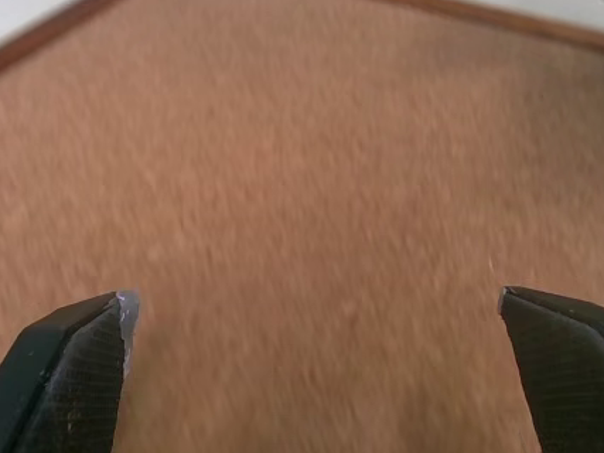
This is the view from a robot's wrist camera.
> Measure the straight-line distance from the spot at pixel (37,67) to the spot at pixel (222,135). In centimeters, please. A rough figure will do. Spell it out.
ten centimetres
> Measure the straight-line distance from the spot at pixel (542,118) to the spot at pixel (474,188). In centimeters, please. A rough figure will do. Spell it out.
six centimetres
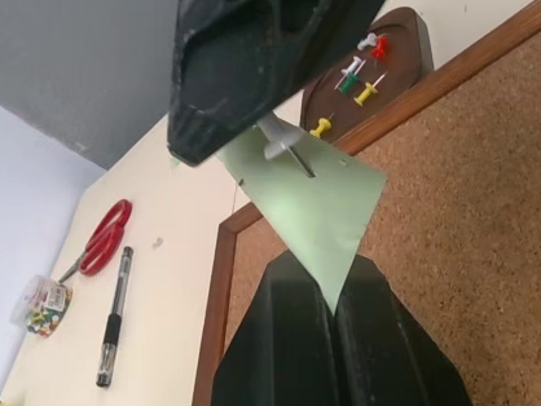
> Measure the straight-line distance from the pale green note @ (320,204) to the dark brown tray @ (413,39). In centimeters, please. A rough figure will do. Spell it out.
twenty-two centimetres
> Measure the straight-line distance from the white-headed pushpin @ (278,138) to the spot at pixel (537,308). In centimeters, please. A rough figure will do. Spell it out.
eleven centimetres
